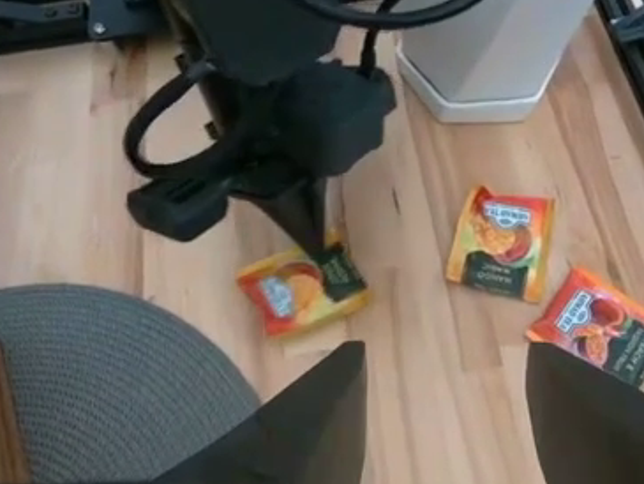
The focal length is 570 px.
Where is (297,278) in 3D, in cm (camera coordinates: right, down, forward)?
(-1.6, 2.5, 39.7)

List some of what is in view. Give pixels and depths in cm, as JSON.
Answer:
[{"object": "white plant pot", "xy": [501, 36], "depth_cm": 34.6}]

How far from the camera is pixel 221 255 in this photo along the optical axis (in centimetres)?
41.7

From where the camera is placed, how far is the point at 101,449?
14.41 inches

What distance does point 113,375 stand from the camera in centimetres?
38.7

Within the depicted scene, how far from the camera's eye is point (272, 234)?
0.419 metres

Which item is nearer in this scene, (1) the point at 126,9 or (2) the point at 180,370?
(2) the point at 180,370

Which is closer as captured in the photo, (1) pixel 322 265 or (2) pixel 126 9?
(1) pixel 322 265

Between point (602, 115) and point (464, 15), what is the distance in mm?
158

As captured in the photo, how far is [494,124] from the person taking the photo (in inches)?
17.08

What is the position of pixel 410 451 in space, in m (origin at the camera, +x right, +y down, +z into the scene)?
(0.054, 0.127, 0.338)

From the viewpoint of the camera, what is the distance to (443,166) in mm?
423

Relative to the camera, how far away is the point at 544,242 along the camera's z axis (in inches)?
14.98

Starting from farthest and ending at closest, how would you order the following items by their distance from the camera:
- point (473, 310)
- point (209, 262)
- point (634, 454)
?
point (209, 262) → point (473, 310) → point (634, 454)

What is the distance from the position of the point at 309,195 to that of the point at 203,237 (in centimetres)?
10.7

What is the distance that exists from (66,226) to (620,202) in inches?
15.91

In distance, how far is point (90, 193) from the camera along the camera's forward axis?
456 millimetres

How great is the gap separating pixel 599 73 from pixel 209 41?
34.3 cm
